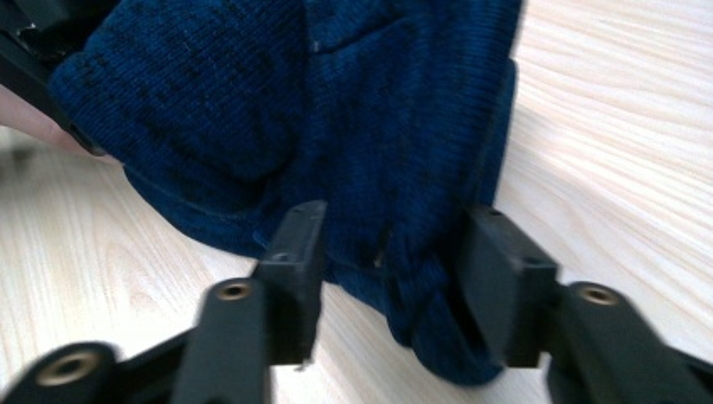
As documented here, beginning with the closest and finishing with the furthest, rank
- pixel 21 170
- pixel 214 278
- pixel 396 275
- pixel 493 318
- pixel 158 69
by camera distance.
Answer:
pixel 493 318
pixel 396 275
pixel 158 69
pixel 214 278
pixel 21 170

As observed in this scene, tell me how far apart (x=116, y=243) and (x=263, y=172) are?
0.123 metres

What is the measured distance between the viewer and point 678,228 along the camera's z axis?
0.551 ft

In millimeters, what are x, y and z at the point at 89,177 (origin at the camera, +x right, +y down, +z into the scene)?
(-188, -17, 257)

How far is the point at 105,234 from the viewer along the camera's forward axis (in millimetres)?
223

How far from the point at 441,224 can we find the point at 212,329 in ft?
0.196

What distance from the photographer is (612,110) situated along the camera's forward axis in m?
0.214

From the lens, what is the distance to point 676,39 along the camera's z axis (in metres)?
0.241

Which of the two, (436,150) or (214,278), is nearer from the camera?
(436,150)

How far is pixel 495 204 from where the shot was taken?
0.623ft

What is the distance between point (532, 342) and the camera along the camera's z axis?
0.240 ft

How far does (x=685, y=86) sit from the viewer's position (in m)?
0.216

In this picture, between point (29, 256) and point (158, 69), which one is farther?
point (29, 256)

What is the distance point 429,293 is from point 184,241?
0.530ft

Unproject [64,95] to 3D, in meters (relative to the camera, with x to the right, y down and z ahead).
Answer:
(-0.109, -0.040, 0.136)

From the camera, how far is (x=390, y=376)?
152 mm

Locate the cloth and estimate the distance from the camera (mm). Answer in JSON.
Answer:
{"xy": [320, 108], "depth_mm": 151}

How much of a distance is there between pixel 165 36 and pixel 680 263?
231 millimetres
